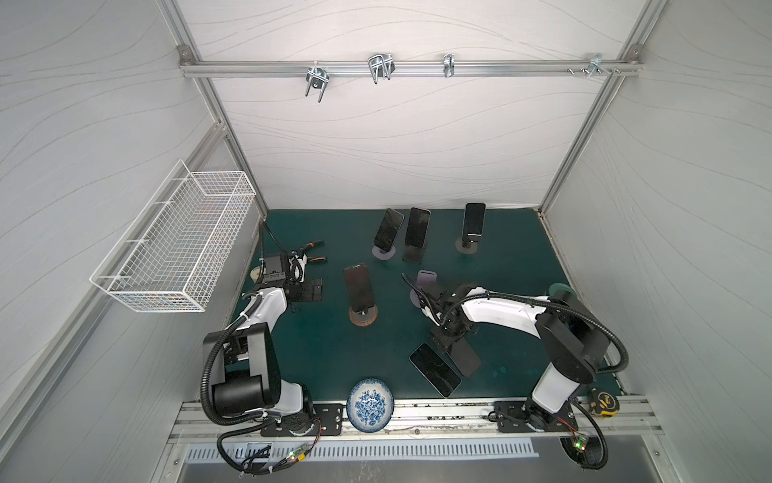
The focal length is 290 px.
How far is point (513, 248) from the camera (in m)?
1.125
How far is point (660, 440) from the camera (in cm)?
73.4
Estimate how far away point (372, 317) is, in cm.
92.8
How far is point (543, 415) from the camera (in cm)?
65.1
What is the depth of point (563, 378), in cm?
53.2
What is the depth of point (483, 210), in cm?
103.5
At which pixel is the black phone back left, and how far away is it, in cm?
(387, 234), 129.7 cm
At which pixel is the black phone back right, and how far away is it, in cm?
(475, 216), 105.3 cm
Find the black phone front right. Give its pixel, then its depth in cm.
(444, 378), 104.9 cm
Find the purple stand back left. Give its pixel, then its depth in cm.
(380, 254), 110.6 cm
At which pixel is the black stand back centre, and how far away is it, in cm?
(413, 254), 111.1 cm
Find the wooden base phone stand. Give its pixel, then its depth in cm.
(366, 318), 93.0 cm
